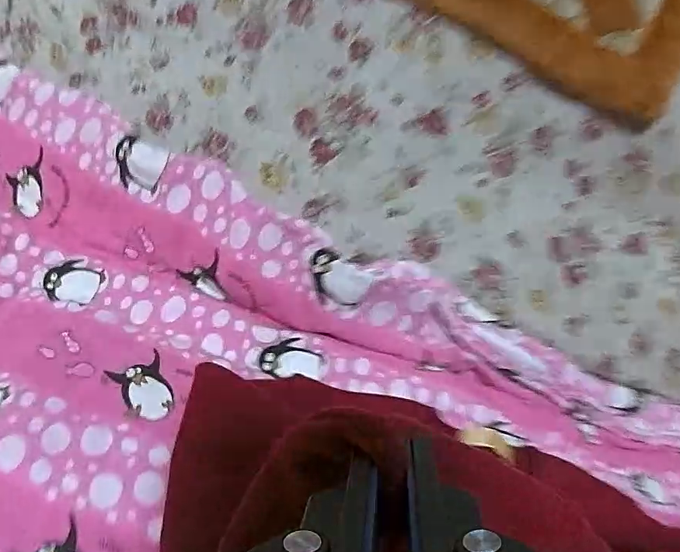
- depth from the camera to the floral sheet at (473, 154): 41.3 centimetres.
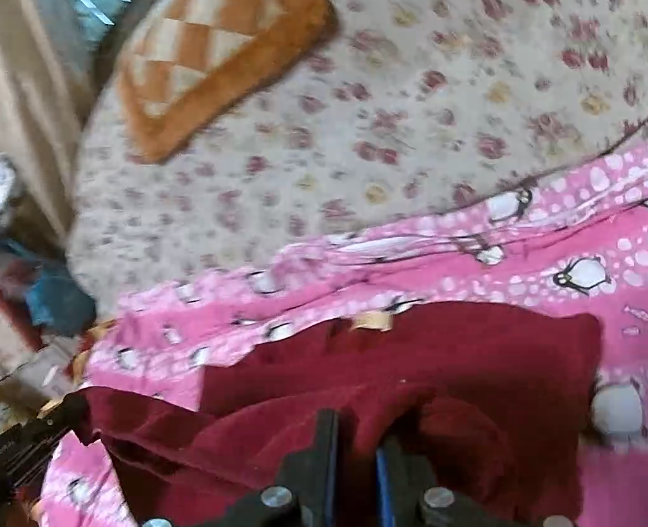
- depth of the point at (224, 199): 57.2 centimetres.
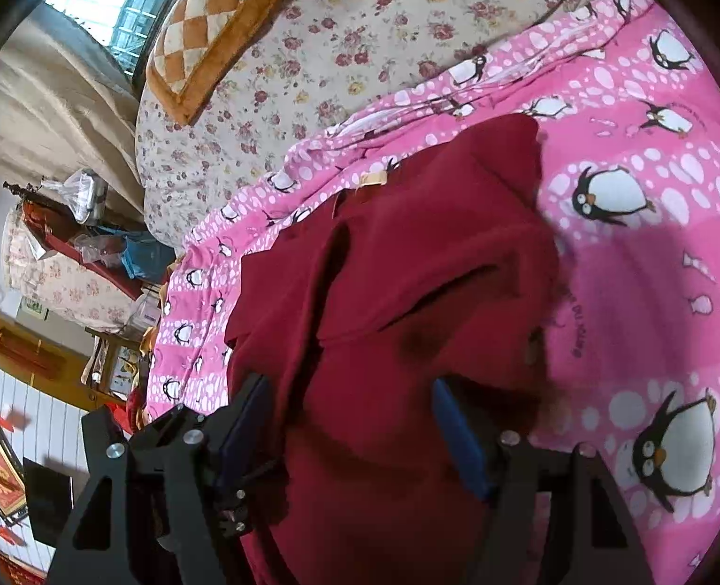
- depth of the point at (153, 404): 51.3 centimetres.
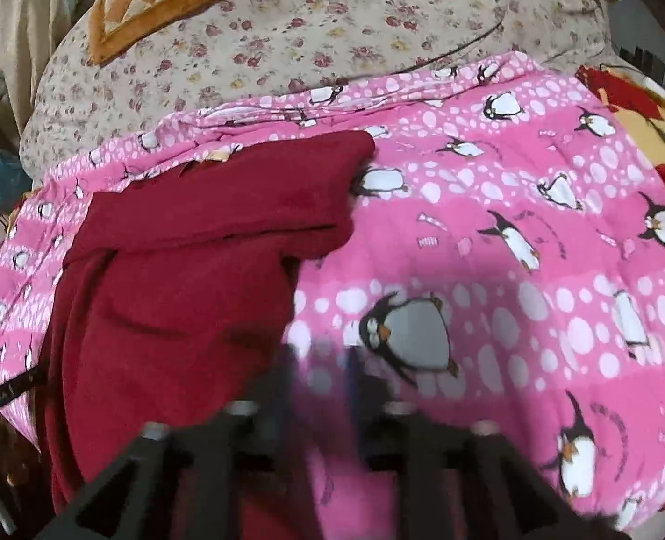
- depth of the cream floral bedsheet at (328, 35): 34.1 centimetres.
